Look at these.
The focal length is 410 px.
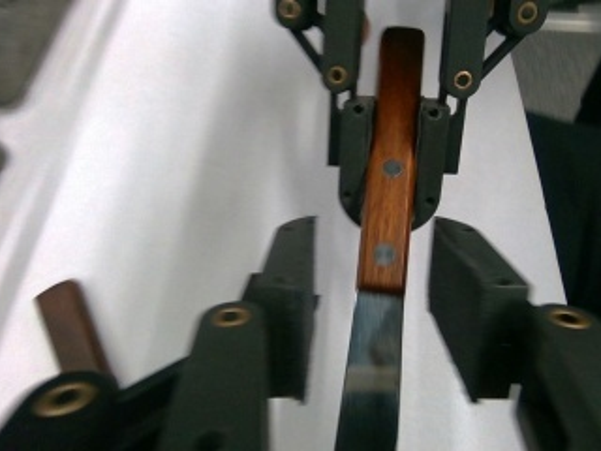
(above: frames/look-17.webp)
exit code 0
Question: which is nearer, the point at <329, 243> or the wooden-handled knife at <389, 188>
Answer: the wooden-handled knife at <389, 188>

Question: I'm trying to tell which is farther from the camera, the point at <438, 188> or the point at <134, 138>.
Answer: the point at <134, 138>

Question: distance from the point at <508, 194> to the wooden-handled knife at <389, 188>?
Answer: 4.4 inches

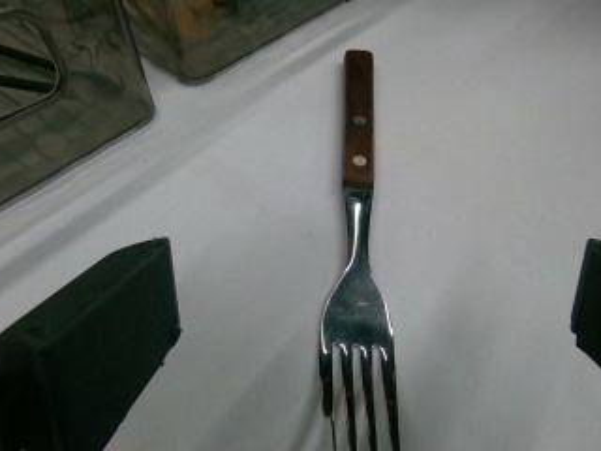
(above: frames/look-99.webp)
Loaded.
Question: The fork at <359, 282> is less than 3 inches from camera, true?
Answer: no

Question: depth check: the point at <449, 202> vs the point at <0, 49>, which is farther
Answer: the point at <0, 49>

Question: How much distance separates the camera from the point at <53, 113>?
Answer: 6.3 inches

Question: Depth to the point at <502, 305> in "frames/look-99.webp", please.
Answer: 5.5 inches

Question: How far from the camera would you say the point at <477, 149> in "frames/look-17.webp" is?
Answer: 7.7 inches

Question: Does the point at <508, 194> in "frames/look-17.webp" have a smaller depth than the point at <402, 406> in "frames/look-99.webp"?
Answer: no

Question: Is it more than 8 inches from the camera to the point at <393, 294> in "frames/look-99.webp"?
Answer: no

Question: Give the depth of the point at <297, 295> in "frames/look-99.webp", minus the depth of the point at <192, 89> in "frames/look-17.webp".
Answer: -3.3 inches

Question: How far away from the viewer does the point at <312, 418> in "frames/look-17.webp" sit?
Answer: 6.0 inches

